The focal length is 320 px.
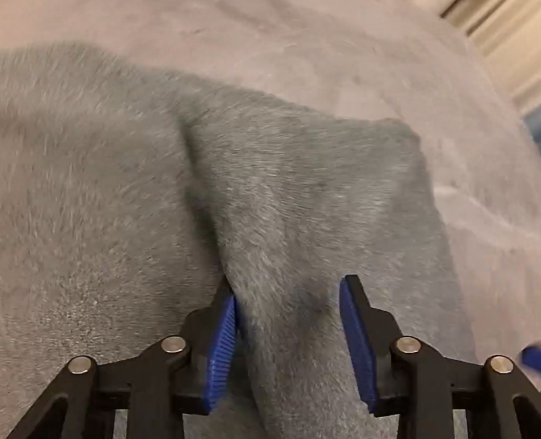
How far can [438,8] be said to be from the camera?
140.5 centimetres

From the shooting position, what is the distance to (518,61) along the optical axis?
121.7cm

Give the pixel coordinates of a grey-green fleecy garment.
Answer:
(85, 194)

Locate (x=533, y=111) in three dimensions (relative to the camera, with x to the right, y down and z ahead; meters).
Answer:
(1.427, -0.565, 1.224)

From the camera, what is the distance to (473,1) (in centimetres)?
127.7

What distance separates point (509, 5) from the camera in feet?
3.637

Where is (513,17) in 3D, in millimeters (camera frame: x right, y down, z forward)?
(1352, -1116, 1125)

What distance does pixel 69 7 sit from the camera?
19.1 centimetres

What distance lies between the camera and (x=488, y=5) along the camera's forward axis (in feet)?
3.982

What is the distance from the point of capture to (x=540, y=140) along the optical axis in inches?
47.60

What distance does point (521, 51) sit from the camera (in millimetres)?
1178
